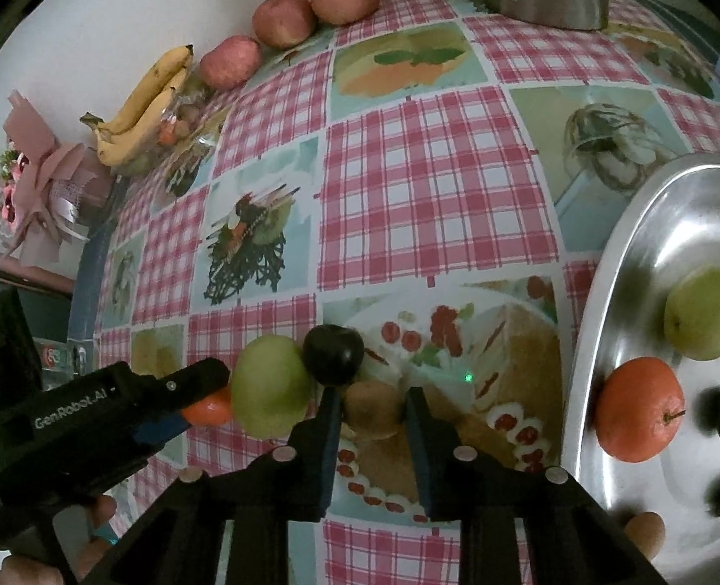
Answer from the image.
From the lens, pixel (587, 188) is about 11.6 cm away.
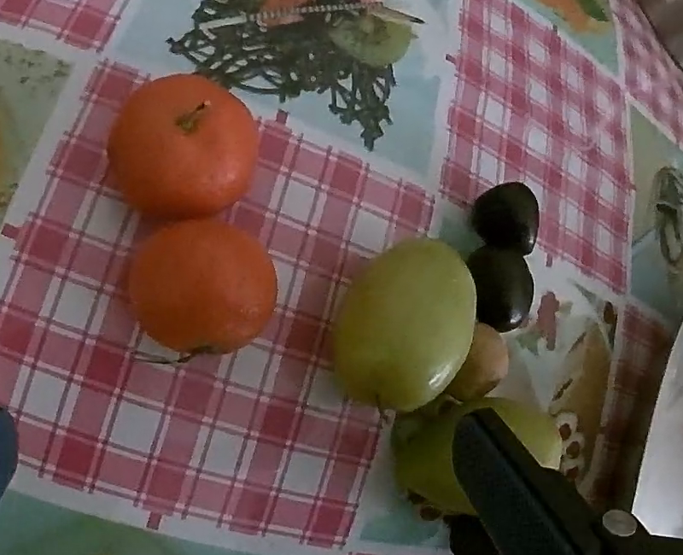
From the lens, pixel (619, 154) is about 25.1 cm away.
